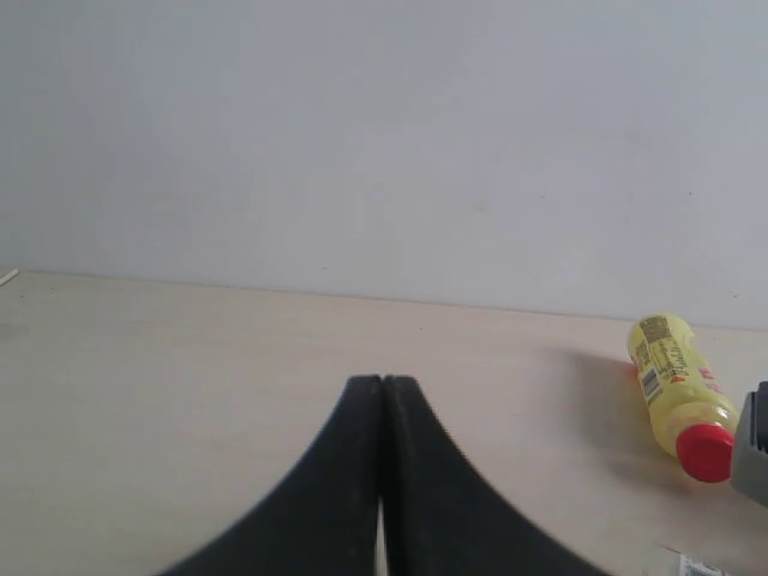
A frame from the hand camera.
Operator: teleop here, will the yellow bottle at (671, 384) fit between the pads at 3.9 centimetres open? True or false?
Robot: False.
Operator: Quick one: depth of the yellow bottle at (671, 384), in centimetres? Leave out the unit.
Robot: 48.7
